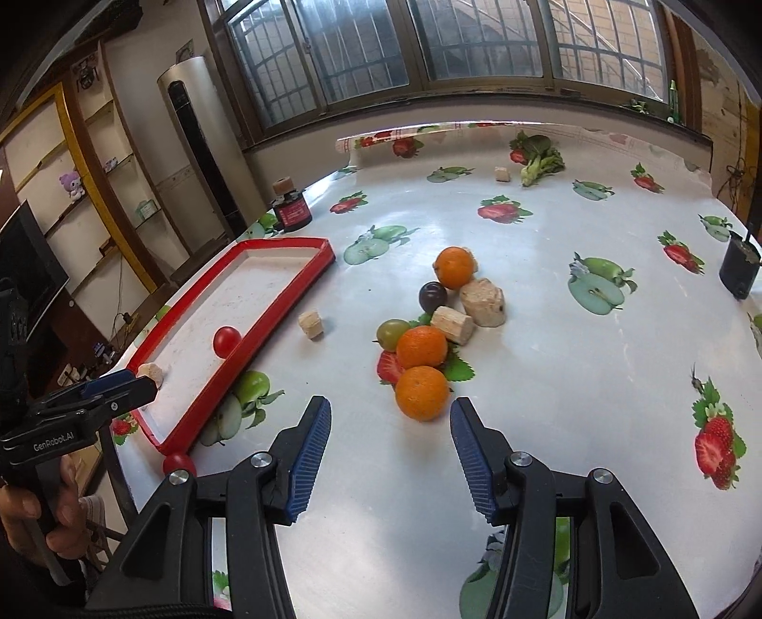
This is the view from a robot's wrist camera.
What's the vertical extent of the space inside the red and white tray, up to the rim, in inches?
roughly 1.1 inches

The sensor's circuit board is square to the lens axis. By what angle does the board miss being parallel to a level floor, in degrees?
roughly 49 degrees

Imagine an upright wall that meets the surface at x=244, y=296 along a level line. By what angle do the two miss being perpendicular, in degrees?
roughly 0 degrees

